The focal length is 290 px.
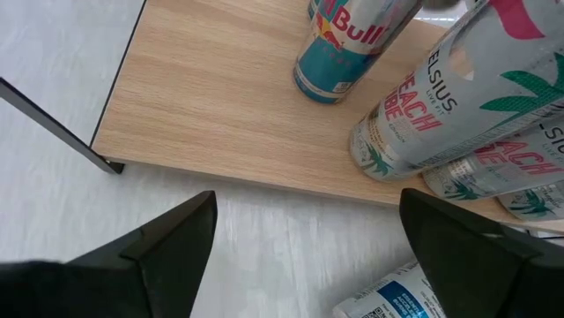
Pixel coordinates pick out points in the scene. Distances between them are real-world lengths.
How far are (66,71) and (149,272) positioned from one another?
25.9cm

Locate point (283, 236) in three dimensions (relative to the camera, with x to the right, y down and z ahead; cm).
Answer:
(0.3, 6.5, 23.9)

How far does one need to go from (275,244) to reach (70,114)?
201mm

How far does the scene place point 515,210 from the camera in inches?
8.90

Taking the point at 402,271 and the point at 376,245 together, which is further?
the point at 376,245

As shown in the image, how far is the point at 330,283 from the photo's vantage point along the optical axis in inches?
9.27

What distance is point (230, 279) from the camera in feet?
0.723

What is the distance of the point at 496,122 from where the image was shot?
12.3 cm

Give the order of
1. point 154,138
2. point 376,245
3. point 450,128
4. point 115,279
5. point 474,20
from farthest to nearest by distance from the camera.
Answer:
point 376,245 > point 154,138 > point 450,128 > point 474,20 > point 115,279

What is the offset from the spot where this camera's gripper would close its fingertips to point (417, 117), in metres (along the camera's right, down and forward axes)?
(0.062, -0.040, 0.041)

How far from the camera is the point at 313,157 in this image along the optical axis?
0.217 meters

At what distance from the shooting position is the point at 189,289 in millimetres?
82

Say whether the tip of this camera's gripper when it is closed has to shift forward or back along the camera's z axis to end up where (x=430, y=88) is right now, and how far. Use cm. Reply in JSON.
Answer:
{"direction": "forward", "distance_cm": 2.8}

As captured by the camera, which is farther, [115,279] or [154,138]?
[154,138]

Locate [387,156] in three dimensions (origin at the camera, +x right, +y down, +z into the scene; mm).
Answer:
(70, -1, 186)

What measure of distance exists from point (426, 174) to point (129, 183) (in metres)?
0.235

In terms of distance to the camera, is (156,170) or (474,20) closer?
(474,20)

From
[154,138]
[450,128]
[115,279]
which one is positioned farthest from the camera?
[154,138]

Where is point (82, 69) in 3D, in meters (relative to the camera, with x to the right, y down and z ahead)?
(-0.173, -0.078, 0.248)

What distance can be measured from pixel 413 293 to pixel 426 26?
255 mm

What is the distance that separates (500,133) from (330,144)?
11.1 cm

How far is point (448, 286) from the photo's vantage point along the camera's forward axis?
0.264ft

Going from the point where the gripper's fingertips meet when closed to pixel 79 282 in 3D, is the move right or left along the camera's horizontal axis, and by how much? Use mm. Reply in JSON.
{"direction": "left", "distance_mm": 42}

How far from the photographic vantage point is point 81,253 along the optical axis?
204 millimetres

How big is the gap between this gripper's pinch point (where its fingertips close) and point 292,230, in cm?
14.0

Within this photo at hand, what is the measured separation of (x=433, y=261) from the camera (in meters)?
0.087

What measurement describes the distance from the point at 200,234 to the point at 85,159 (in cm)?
18.9
